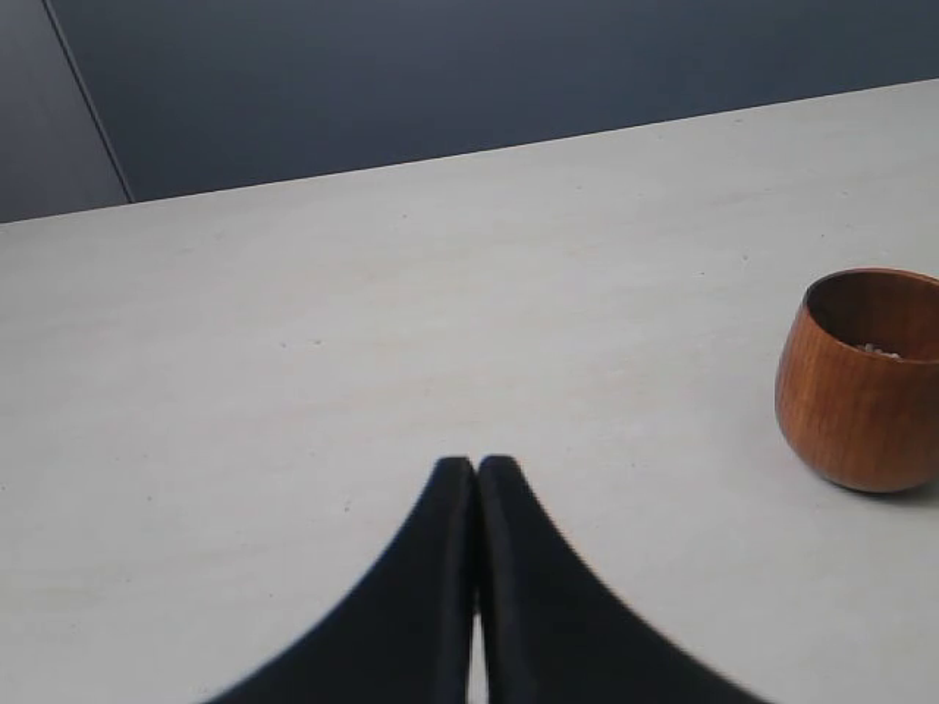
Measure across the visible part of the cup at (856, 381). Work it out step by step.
True size ~ 9.2 cm
Endpoints: (856, 270), (856, 489)
Size in the image = 489 - 270 = 219 px
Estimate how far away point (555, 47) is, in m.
0.907
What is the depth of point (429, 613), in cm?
7.2
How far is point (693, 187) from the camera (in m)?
0.571
